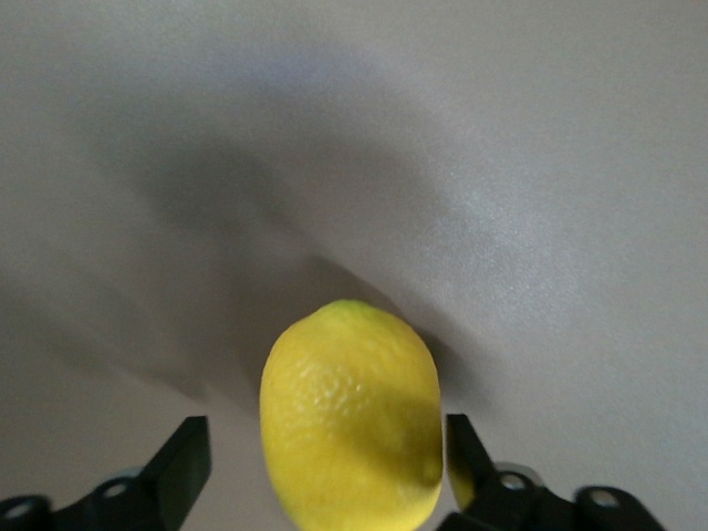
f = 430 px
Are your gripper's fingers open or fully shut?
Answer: Open
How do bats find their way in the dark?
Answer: Many bats use echolocation, making sounds and listening for the echoes.
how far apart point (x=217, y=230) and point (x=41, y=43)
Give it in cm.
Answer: About 9.3 cm
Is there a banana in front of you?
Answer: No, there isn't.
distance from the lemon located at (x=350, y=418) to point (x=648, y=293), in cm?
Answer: About 12.7 cm
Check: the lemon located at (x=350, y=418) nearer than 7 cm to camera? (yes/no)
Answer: No
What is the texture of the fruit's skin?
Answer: Slightly bumpy and dimpled
